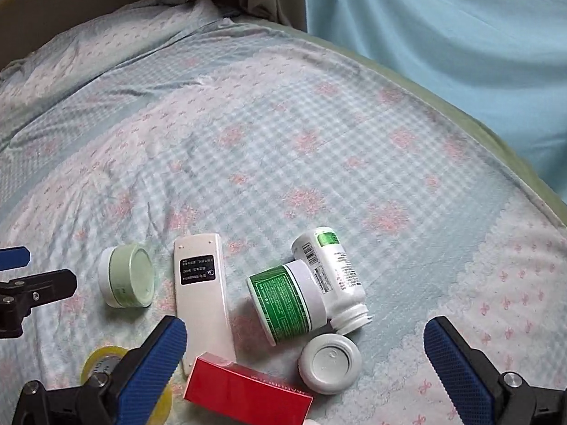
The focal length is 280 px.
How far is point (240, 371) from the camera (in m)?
0.215
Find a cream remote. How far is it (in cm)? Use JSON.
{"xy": [200, 287], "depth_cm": 27.3}
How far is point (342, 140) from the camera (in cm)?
40.2
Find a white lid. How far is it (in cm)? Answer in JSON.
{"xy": [330, 363], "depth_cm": 21.9}
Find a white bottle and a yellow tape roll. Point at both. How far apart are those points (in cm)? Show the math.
White bottle: at (320, 247), depth ≈ 26.8 cm
Yellow tape roll: at (106, 353), depth ≈ 21.3 cm
Offset in the image plane ≈ 23.7 cm
Depth offset = 26.8 - 21.3 = 5.5 cm
Straight-line distance = √(offset in the image plane² + depth offset²) = √(23.7² + 5.5²) = 24.3 cm
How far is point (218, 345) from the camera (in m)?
0.254
